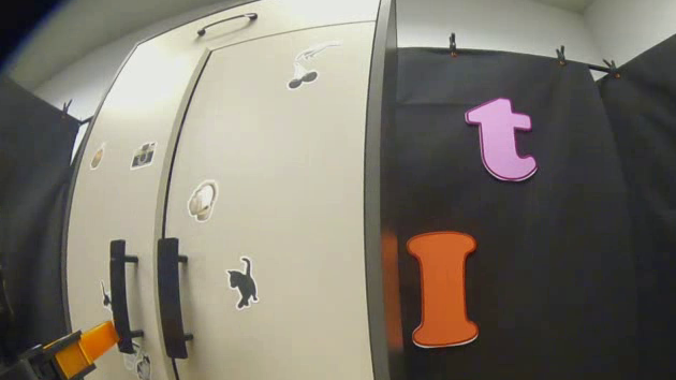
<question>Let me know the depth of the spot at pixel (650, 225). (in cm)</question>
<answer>About 60.9 centimetres</answer>
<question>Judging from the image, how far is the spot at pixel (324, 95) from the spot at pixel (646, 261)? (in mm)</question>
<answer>About 877 millimetres</answer>
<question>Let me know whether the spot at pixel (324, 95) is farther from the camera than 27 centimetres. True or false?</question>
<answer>True</answer>
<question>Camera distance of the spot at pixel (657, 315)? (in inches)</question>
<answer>About 20.3 inches</answer>
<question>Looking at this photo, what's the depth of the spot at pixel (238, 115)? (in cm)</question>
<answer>About 40.5 centimetres</answer>
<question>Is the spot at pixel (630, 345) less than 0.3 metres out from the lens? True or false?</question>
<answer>False</answer>
